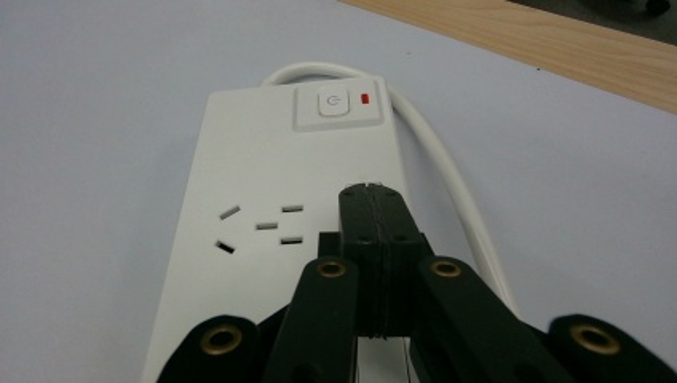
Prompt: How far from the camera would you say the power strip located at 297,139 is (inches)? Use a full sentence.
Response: From where the picture was taken, the power strip located at 297,139 is about 5.7 in away.

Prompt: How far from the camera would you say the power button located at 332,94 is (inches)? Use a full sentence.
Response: From where the picture was taken, the power button located at 332,94 is about 6.1 in away.

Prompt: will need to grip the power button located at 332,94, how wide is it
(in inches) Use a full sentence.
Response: Side to side, the width of the power button located at 332,94 is about 0.5 in.

